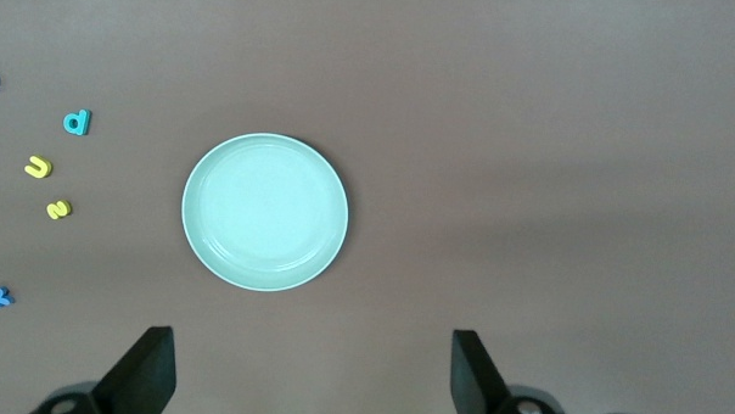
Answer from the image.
How far am I from the blue plate seen at x=265, y=206, measured at the fingertips?
[1] 42.9 cm [2] 88.4 cm [3] 375.1 cm [4] 182.1 cm
1
